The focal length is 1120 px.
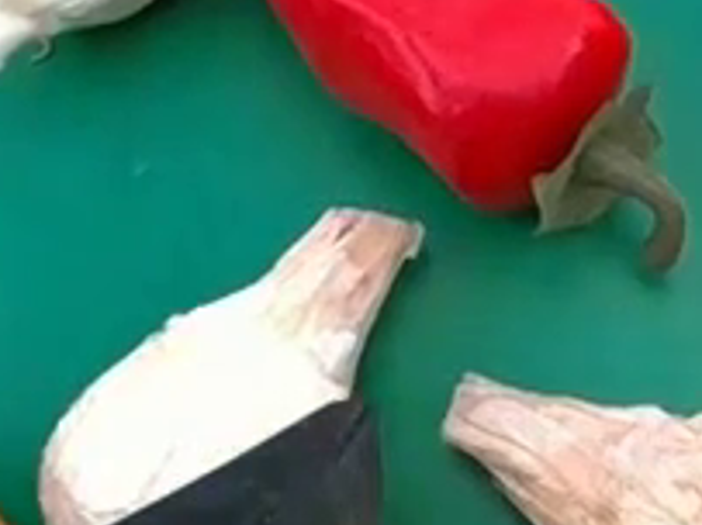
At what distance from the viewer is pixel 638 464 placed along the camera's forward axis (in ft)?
0.454

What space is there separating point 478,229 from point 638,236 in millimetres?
26

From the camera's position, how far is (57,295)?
0.191m

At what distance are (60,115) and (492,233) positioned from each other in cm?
7.5

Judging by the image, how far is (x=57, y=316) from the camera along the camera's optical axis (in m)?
0.189

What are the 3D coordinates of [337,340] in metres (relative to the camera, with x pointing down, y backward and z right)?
(0.011, -0.157, -0.001)

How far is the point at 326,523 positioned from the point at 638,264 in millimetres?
98

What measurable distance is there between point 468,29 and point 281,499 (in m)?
0.096

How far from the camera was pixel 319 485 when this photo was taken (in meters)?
0.089

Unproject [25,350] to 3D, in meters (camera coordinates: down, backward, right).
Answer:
(0.014, -0.188, -0.049)

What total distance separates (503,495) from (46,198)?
8.9cm

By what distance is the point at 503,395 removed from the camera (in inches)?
6.46

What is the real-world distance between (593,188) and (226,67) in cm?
6.8

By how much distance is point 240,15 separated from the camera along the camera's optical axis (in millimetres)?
202

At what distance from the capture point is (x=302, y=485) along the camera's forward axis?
87mm

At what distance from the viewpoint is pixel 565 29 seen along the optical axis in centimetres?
15.9

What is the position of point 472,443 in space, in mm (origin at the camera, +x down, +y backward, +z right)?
(26, -160, 18)

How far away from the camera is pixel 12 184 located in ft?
0.651
